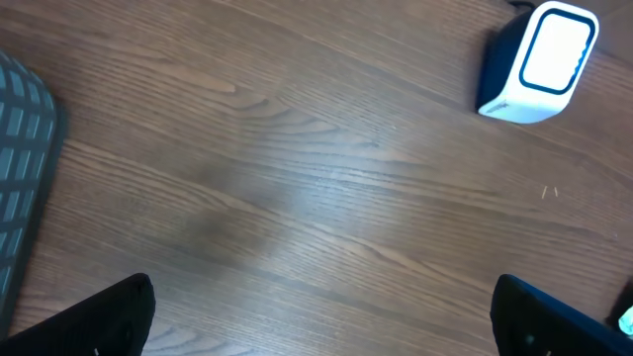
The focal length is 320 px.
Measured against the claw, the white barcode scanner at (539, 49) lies right.
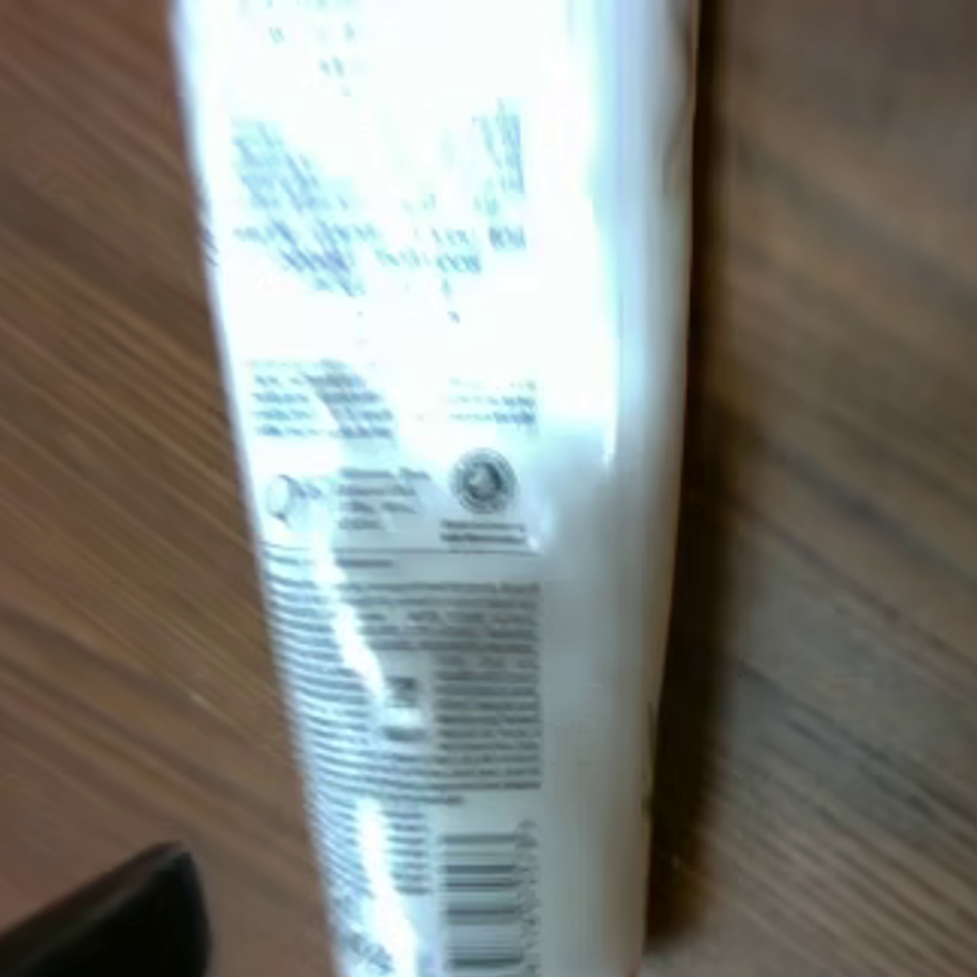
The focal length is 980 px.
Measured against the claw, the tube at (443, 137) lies left.
